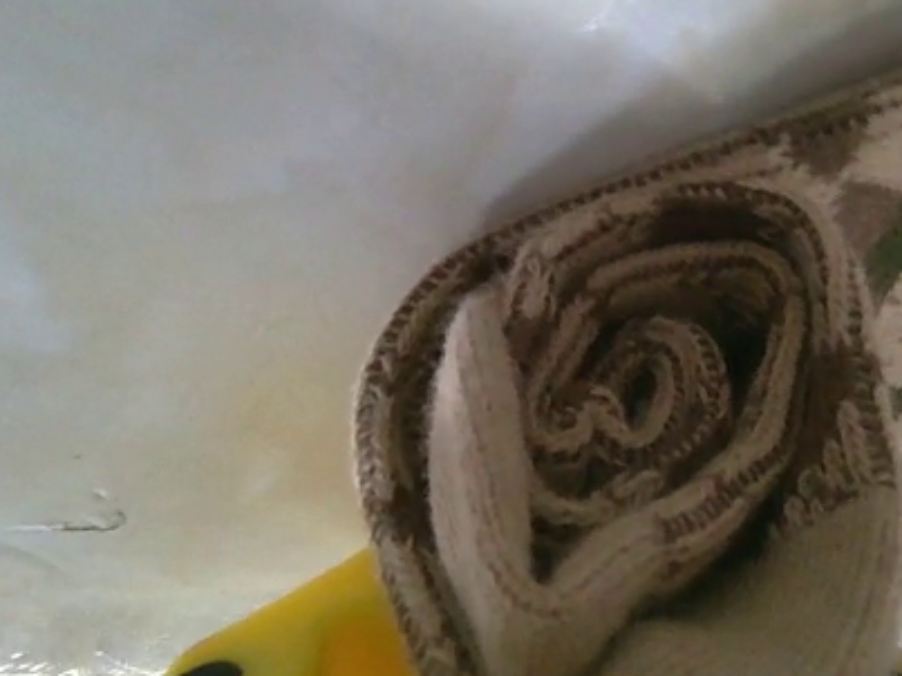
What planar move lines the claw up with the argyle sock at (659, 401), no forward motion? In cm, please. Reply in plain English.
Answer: Correction is 1.0 centimeters to the right and 2.2 centimeters up.
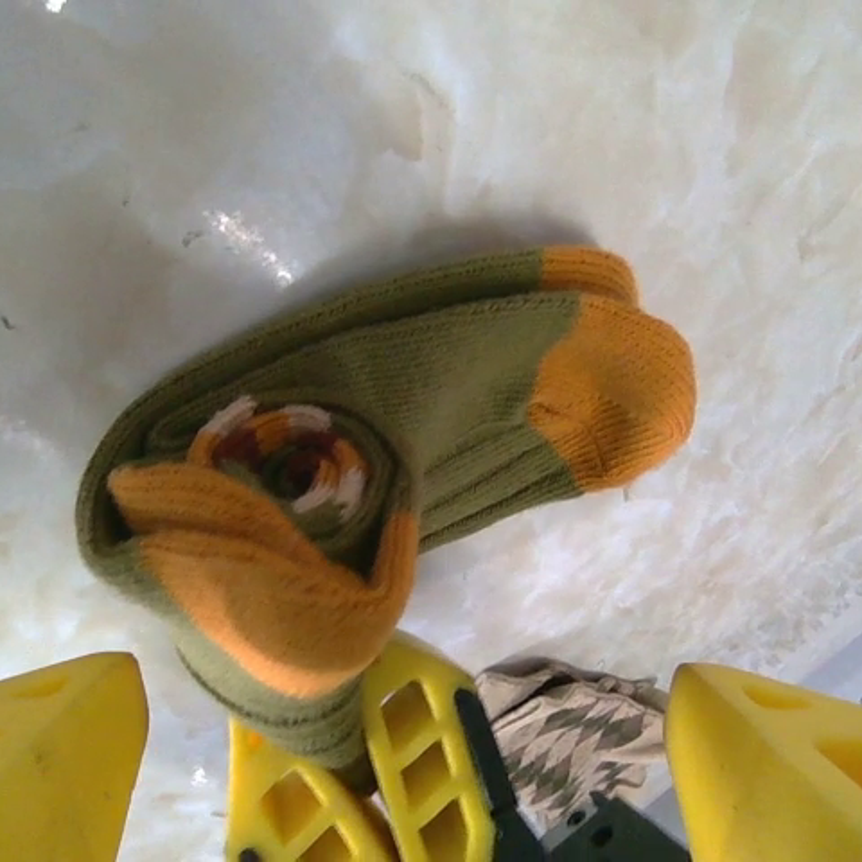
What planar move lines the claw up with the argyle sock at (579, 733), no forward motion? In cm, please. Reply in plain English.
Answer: Correction is 8.9 centimeters to the right and 22.2 centimeters down.
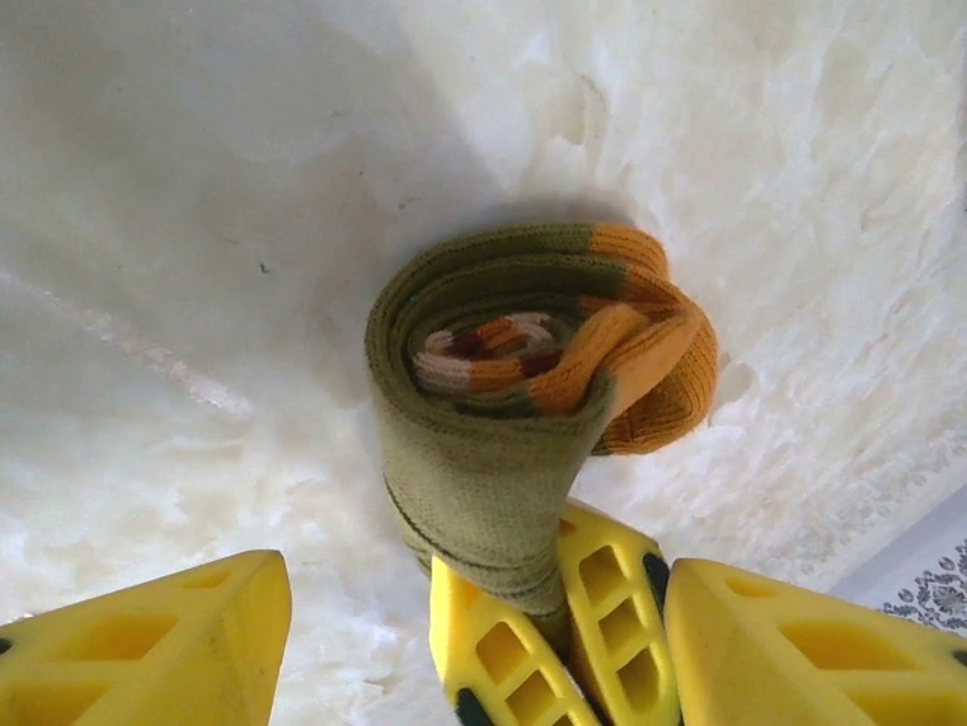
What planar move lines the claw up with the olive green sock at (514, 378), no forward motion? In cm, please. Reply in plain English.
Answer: Correction is 0.7 centimeters to the right and 2.0 centimeters up.
